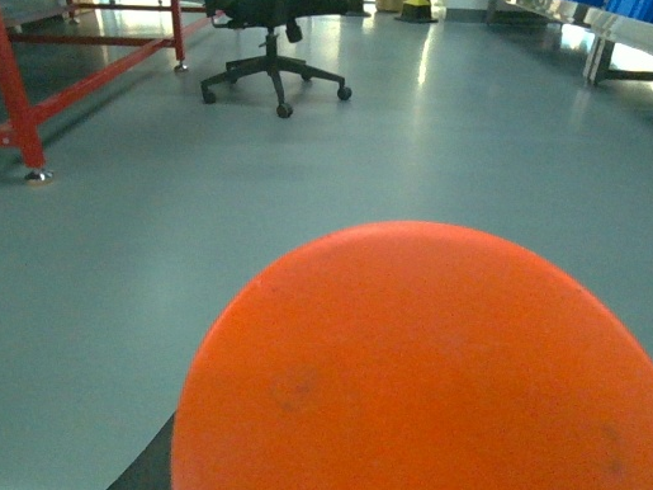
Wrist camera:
### What distance separates the spot at x=377, y=370 from the camera? (in inches) Tell me briefly.
Along the camera's viewing axis, the spot at x=377, y=370 is 2.8 in out.

### What's the camera's distance to the spot at x=365, y=423? (in inches) Tell me briefly.
The estimated depth of the spot at x=365, y=423 from the camera is 2.7 in.

### How far from the camera would you say the spot at x=311, y=315 is? (in inches) Tell me briefly.
The estimated depth of the spot at x=311, y=315 from the camera is 3.1 in.

### What's the difference between how far the spot at x=271, y=53 is and how far the spot at x=341, y=363 is from the camera? (in inches) Tell me briefly.
Depth-wise, the spot at x=271, y=53 exceeds the spot at x=341, y=363 by 84.1 in.

### Find the depth of the spot at x=615, y=446. (in inches) Tell me briefly.
From the viewpoint of this photo, the spot at x=615, y=446 is 2.7 in away.

